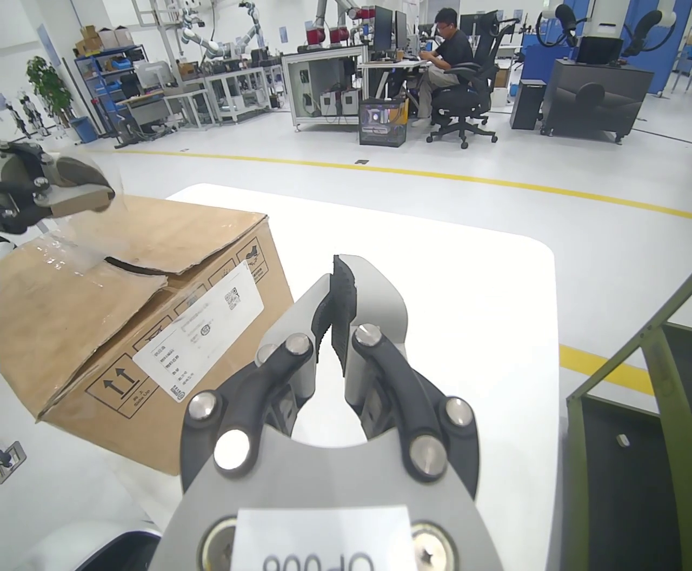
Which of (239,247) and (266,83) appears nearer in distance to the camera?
(239,247)

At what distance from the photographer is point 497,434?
0.24 meters

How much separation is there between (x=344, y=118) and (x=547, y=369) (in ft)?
11.62

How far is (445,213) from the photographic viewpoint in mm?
1674

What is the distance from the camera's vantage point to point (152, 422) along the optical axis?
21.1cm

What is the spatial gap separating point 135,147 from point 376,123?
152.23 inches

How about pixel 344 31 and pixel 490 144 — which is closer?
pixel 490 144

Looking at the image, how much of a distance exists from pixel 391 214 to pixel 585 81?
3.36 meters

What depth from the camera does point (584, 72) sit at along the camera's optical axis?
217.1 cm

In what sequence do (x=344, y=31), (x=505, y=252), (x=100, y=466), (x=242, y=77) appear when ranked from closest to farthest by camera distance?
(x=505, y=252)
(x=100, y=466)
(x=344, y=31)
(x=242, y=77)

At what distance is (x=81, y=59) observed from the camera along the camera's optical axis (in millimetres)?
3823

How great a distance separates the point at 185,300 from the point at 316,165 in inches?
101.26

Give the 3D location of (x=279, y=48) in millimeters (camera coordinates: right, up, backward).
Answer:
(-1102, 4755, -5115)

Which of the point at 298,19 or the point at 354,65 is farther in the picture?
the point at 298,19

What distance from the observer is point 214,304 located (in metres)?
0.24

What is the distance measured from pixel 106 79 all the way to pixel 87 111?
0.71m

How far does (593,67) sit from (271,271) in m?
3.73

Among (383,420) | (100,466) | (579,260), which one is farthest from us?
(579,260)

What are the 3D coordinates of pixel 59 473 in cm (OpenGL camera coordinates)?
(-90.9, -65.1, -77.3)

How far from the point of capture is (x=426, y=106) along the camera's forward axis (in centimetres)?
300.2

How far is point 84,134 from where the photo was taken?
14.747 ft

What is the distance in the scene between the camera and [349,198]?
196.5 centimetres

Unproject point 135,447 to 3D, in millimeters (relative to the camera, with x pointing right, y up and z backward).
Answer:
(-162, -140, -205)
